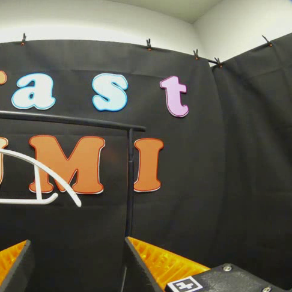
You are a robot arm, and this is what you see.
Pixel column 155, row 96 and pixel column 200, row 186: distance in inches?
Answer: ~26.5 in
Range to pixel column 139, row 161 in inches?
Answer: ~40.3 in
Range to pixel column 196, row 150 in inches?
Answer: ~46.4 in
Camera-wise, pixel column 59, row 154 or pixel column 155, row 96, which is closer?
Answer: pixel column 59, row 154
